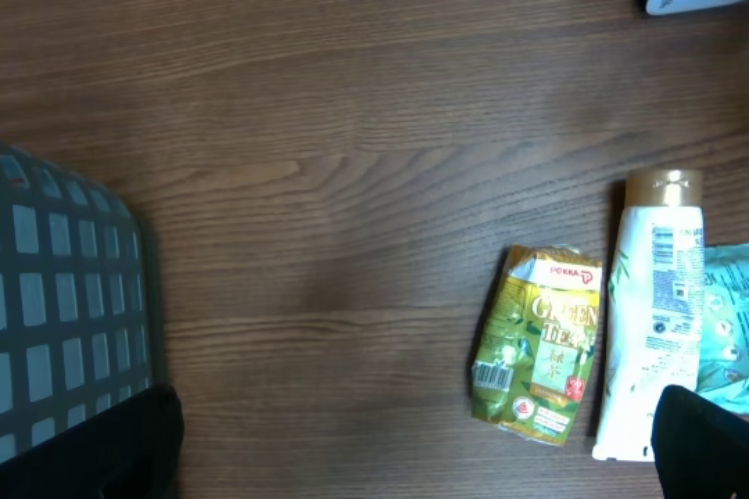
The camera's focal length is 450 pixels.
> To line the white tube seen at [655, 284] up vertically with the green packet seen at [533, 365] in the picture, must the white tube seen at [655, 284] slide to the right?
no
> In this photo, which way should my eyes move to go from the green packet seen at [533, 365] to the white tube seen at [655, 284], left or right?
right
